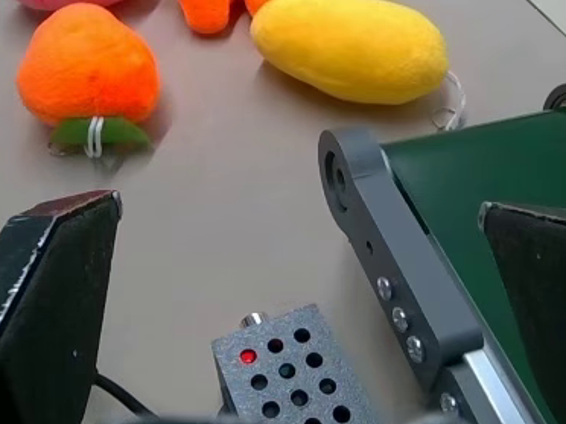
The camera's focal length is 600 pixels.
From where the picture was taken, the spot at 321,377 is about 7.5 inches away.
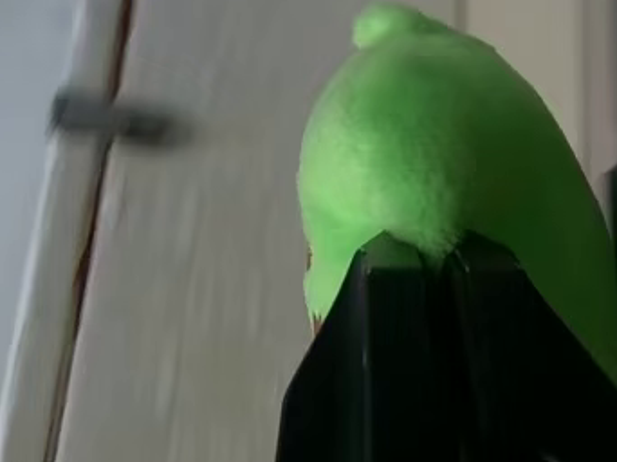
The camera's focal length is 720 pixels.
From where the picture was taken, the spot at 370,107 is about 3.8 inches away.
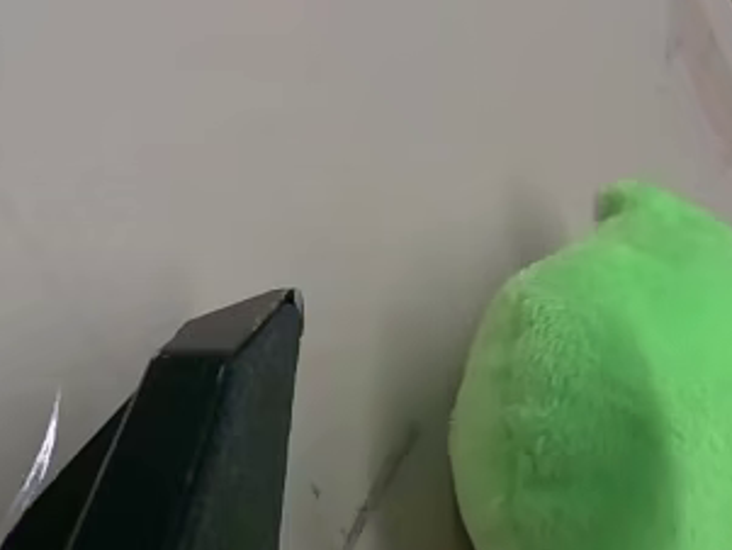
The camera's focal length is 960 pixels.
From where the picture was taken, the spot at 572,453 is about 5.1 inches away.
